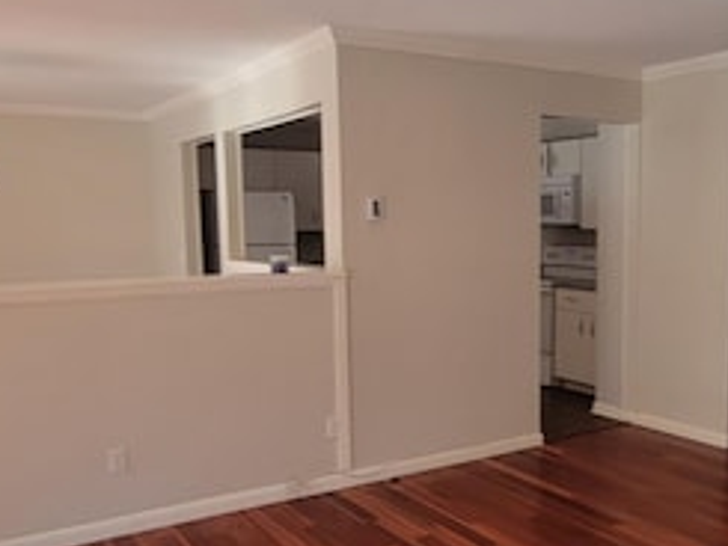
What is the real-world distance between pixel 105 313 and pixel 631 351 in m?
3.20

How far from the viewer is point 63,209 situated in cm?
691

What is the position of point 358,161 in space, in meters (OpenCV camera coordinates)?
(-0.01, -0.54, 4.02)

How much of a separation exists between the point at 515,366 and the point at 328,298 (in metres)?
1.23

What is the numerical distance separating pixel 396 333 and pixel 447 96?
1.26 m

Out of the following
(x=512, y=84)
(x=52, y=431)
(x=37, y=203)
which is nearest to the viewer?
(x=52, y=431)

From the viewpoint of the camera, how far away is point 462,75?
4.28 meters

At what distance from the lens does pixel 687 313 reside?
15.5 ft

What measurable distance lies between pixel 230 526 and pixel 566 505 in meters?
1.54

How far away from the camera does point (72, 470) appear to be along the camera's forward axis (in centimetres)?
361

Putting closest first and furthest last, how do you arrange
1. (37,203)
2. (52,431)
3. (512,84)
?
(52,431) → (512,84) → (37,203)

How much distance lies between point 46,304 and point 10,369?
0.29 meters

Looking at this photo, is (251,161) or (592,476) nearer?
(592,476)

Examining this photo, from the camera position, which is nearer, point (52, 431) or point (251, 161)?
point (52, 431)

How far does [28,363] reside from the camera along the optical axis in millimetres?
3494

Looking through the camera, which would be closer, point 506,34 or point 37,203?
point 506,34

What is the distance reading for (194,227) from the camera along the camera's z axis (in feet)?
21.8

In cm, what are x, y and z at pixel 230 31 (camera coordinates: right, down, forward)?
(-62, -115, 402)

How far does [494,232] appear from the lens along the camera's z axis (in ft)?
14.6

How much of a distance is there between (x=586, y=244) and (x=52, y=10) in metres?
4.14

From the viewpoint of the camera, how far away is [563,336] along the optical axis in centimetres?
600

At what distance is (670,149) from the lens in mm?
4797

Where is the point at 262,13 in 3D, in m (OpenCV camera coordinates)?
(-0.42, -1.13, 3.65)
